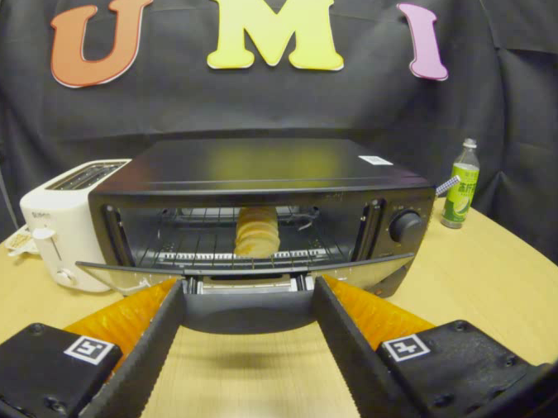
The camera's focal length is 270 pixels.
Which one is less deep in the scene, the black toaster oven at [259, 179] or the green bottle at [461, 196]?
the black toaster oven
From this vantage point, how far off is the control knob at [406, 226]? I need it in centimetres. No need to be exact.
23 centimetres
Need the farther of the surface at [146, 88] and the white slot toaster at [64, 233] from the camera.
the surface at [146, 88]
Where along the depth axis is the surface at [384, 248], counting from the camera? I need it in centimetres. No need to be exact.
26 centimetres
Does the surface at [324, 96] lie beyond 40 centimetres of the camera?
yes
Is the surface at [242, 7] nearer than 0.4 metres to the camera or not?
no
